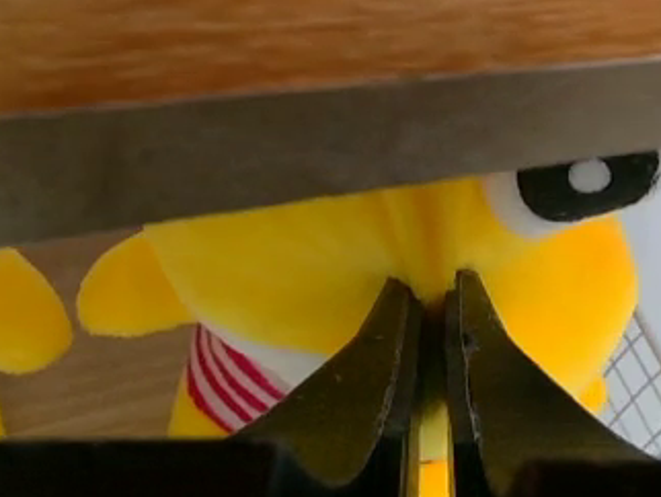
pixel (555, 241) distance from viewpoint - 14.4 centimeters
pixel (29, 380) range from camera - 27.5 centimeters
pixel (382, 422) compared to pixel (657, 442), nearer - Pixel (382, 422)
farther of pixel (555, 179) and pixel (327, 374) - Pixel (555, 179)
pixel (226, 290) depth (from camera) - 14.9 centimeters
